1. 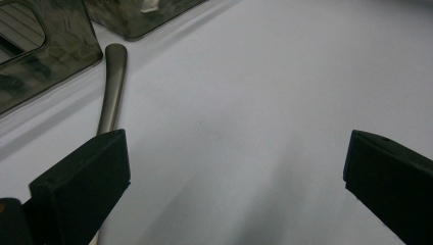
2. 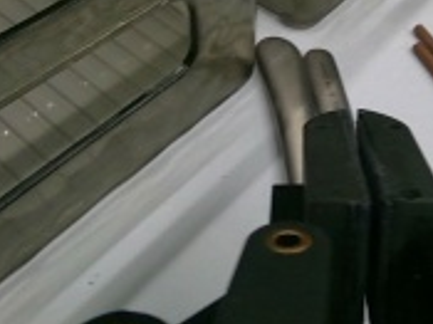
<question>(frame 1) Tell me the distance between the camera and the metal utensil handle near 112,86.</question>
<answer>0.168 meters</answer>
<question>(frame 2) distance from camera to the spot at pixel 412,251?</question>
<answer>0.071 meters</answer>
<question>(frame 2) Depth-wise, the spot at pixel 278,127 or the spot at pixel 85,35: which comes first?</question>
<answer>the spot at pixel 85,35</answer>
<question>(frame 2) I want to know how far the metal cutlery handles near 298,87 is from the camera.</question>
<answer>0.201 meters</answer>
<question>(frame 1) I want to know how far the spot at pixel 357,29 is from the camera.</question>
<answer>0.262 meters</answer>
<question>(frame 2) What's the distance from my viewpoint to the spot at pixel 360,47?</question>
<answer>0.218 meters</answer>
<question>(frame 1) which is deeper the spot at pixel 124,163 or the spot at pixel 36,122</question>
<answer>the spot at pixel 36,122</answer>
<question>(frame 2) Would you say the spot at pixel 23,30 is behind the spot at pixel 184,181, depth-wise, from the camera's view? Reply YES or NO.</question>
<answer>NO</answer>
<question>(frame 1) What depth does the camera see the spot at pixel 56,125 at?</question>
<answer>0.148 meters</answer>
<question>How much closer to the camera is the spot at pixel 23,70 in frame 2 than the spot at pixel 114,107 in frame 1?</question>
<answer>0.035 meters</answer>
